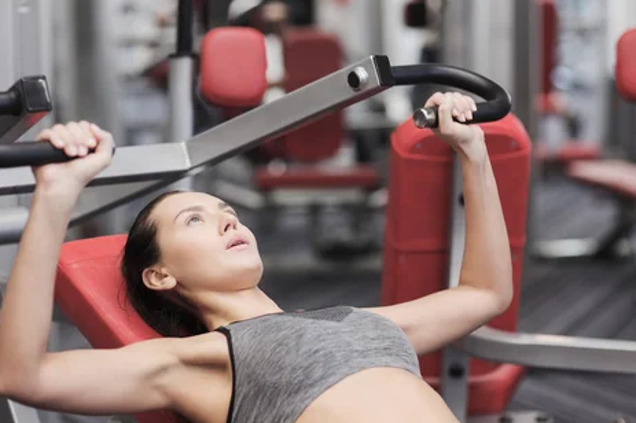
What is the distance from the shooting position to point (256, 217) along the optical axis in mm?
6903

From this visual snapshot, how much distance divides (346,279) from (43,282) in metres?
3.82

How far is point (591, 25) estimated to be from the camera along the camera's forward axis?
379 inches

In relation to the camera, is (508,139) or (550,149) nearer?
(508,139)

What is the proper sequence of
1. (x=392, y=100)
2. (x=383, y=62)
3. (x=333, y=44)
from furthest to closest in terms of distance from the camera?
(x=392, y=100) > (x=333, y=44) > (x=383, y=62)

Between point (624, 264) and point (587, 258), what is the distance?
179mm

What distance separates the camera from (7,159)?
4.17 ft

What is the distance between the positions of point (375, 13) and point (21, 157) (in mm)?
7427

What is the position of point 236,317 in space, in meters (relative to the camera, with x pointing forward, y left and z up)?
(1.67, 0.12, -0.16)

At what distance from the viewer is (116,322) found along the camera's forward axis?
171 cm

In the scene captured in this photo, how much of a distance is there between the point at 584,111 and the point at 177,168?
1003 centimetres

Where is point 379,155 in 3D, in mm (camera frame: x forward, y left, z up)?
(5590, -317, 285)

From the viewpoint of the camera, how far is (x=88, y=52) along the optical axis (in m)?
5.10

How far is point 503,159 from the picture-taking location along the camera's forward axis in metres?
2.04

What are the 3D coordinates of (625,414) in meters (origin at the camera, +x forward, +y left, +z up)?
(3.29, -0.92, -0.61)

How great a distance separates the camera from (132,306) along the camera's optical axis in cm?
178

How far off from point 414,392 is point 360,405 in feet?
0.31

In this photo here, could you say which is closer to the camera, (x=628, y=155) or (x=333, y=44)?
(x=333, y=44)

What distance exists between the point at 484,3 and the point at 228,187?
2.04 meters

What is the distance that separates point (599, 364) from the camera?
6.25ft

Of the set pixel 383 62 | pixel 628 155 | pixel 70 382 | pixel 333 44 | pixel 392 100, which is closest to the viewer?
pixel 70 382

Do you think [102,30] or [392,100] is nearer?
[102,30]

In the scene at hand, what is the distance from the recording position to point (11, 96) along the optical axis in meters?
1.33
